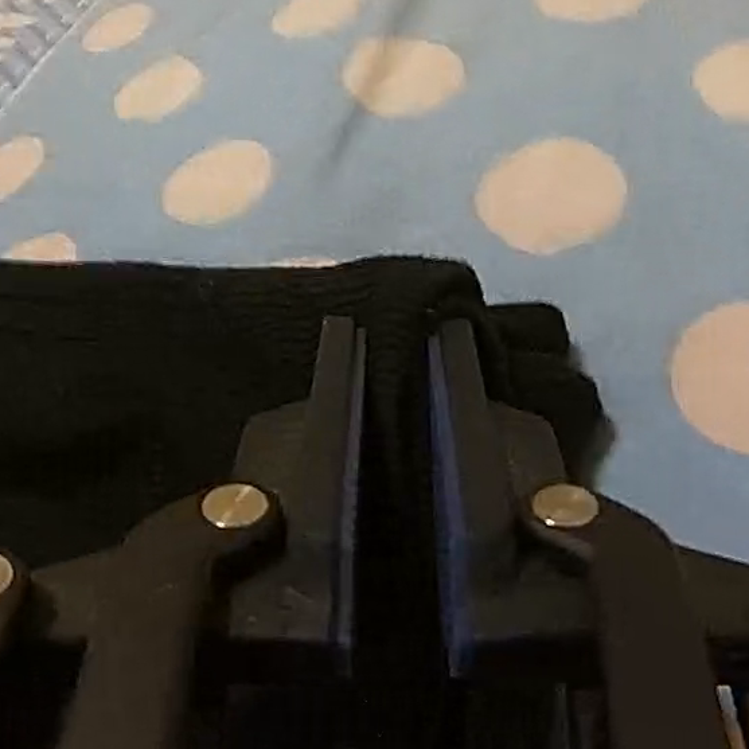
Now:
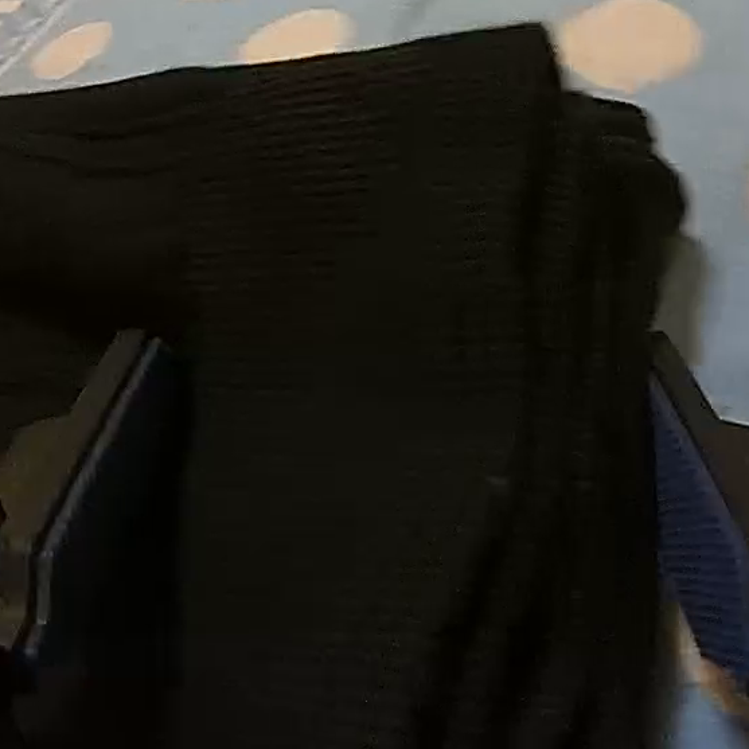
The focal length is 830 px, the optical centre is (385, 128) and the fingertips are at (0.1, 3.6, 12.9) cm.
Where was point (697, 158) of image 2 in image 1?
[618, 341]
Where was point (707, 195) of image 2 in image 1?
[627, 384]
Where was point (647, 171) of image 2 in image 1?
[552, 391]
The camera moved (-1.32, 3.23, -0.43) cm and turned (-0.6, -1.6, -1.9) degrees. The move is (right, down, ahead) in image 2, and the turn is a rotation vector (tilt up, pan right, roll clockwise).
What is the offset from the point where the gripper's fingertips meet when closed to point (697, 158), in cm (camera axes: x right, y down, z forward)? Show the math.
Same point in image 1: (618, 341)
Lens distortion: noticeable, but triangulation still works here
With the camera's turn undone = (618, 341) rotated by (0.6, 1.6, 1.9) degrees = (635, 341)
Disparity in y = 341 − 158 = 183 px
Pixels from centre = 341 − 128 = 213 px
Depth = (focal length × move down − pixels from centre × move ahead) / disparity = (830 × 3.23 − 213 × (-0.43)) / 183 = (2680.9 − (-91.59)) / 183 = 2772.49 / 183 = 15.2 cm
Right of the camera ≈ 6.0 cm
Down from the camera ≈ 0.6 cm
Offset = (right, down, depth) − fingertips = (6.0, 0.6, 15.2) − (0.1, 3.6, 12.9) = (5.9, -3.0, 2.3) cm
Between the fingers? no
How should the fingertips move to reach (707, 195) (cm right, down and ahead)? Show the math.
Same point in image 1: (627, 384)
Lens distortion: noticeable, but triangulation still works here
With the camera's turn undone = (627, 384) rotated by (0.6, 1.6, 1.9) degrees = (643, 385)
Disparity in y = 385 − 195 = 190 px
Pixels from centre = 385 − 128 = 257 px
Depth = (focal length × move down − pixels from centre × move ahead) / disparity = (830 × 3.23 − 257 × (-0.43)) / 190 = (2680.9 − (-110.51)) / 190 = 2791.41 / 190 = 14.7 cm
Right of the camera ≈ 6.0 cm
Down from the camera ≈ 1.3 cm
Offset = (right, down, depth) − fingertips = (6.0, 1.3, 14.7) − (0.1, 3.6, 12.9) = (5.9, -2.3, 1.8) cm
Between the fingers? no
